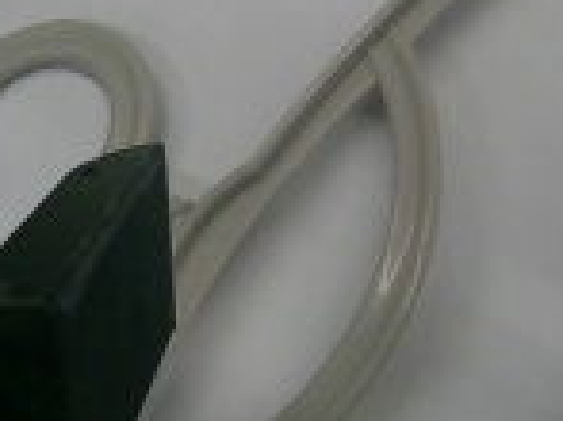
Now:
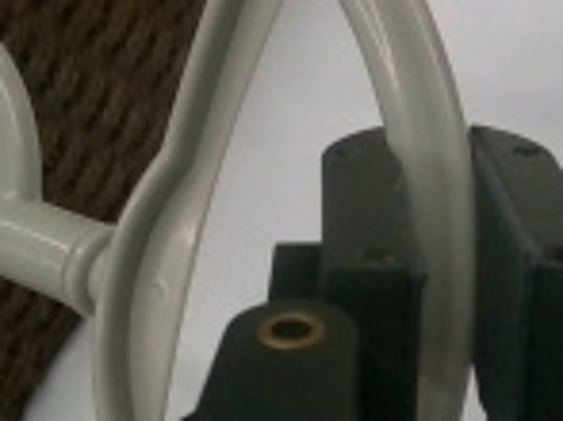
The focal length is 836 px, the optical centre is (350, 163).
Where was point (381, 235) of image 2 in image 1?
on the gripper
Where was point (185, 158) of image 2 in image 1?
moved
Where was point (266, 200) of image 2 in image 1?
out of view
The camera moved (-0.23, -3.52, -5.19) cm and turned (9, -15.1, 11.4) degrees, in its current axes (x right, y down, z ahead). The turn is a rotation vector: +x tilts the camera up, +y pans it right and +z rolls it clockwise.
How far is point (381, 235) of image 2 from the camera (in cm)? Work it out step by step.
Match in image 1: it moves with the camera, so can't triangulate
Estimated depth ~ 8.2 cm
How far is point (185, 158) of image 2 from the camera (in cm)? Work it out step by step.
Match in image 1: it moved, so can't triangulate
Estimated depth ~ 10.2 cm
